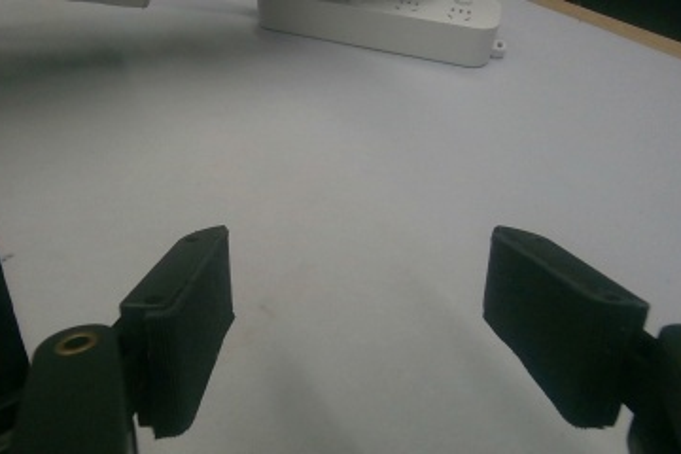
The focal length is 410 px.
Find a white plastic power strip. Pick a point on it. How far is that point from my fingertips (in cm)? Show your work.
Where the fingertips would meet: at (345, 250), depth ≈ 11.2 cm
White plastic power strip: at (443, 31), depth ≈ 31.3 cm
Forward = object depth − fingertip depth = 31.3 − 11.2 = 20.1 cm
Right of the fingertips ≈ 9.1 cm
Down from the fingertips ≈ -15.6 cm
Distance = √(forward² + right² + down²) = √(20.1² + 9.1² + (-15.6)²) = 27.0 cm
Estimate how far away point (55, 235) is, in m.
0.195
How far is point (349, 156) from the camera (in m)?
0.246
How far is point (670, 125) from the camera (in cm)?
28.3
